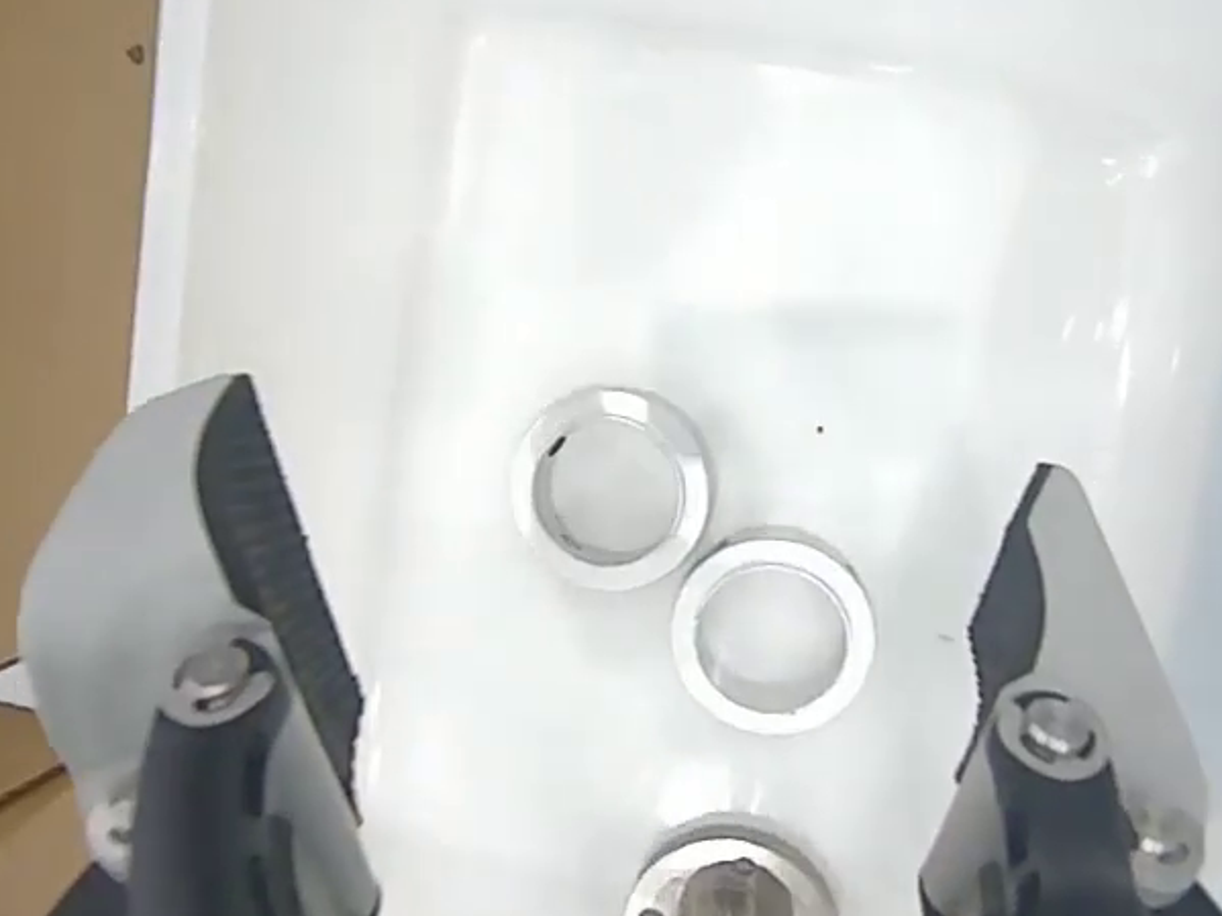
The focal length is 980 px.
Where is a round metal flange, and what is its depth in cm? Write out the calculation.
Position in the image: (637, 411)
Endpoints: (611, 386), (611, 590)
Size in pixels = 590 - 386 = 204 px
Actual size ~ 5.0 cm
Depth = focal length * actual size / size in pixels = 980 * 5.0 / 204 = 24.0 cm
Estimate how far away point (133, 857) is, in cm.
7.5
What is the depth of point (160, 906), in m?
0.07
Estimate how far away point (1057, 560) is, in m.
0.11
